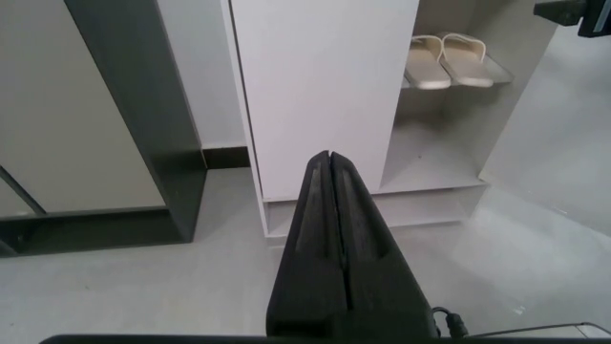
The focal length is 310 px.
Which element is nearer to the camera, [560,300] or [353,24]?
[353,24]

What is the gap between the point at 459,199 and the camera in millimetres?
791

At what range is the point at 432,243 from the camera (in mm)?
744

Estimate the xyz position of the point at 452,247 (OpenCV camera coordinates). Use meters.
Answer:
(0.352, 0.167, 0.735)

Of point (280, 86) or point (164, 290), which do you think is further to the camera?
point (164, 290)

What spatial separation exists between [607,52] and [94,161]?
82.3 centimetres

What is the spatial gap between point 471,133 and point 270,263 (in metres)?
0.545

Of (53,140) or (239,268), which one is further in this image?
(239,268)

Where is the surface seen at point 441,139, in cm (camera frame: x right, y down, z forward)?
(34.2, -9.4, 77.5)

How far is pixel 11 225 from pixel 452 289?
3.215 feet

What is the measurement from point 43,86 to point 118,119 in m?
0.102

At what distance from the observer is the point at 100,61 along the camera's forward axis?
0.427 meters

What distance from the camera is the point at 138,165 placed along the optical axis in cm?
55.9

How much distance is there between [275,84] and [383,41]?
17.0 cm

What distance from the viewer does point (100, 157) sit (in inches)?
21.16

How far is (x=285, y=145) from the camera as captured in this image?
55.5 centimetres

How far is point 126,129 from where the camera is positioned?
503 millimetres

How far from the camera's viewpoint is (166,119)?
0.643 meters

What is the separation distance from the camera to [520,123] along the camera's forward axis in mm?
561

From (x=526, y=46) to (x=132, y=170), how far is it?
0.727 meters

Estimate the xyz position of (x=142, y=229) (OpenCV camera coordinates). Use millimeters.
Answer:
(-393, 129, 750)
